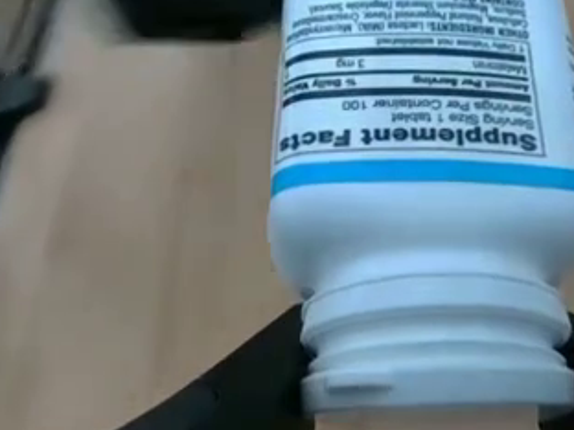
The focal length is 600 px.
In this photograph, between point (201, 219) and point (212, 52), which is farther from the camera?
point (212, 52)

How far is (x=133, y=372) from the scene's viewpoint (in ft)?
0.698

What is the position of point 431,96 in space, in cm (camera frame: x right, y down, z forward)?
(2.1, -1.7, 8.3)

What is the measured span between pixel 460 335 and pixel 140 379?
16.1 cm

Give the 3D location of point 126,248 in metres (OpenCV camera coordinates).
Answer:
(-0.064, 0.014, 0.249)

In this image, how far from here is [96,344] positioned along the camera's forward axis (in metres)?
0.228

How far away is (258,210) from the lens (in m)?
0.227

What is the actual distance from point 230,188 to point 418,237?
0.551 feet

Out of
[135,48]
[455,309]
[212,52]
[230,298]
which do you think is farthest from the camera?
[135,48]

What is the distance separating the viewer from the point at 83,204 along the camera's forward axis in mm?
278

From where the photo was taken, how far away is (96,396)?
215mm

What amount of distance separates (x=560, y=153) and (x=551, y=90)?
10 millimetres

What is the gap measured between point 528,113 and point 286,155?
3.6 cm

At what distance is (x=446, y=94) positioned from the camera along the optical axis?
83 millimetres

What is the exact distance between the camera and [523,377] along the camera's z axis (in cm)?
6.9

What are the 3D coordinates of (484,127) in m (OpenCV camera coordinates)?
(0.028, -0.012, 0.081)

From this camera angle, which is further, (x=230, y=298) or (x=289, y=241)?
(x=230, y=298)

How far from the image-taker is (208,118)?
0.888ft

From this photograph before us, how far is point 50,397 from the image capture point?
0.224 metres

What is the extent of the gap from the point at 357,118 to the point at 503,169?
0.070ft

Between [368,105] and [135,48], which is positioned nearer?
[368,105]

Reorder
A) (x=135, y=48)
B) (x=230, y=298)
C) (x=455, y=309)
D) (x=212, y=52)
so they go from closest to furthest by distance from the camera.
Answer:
(x=455, y=309) < (x=230, y=298) < (x=212, y=52) < (x=135, y=48)
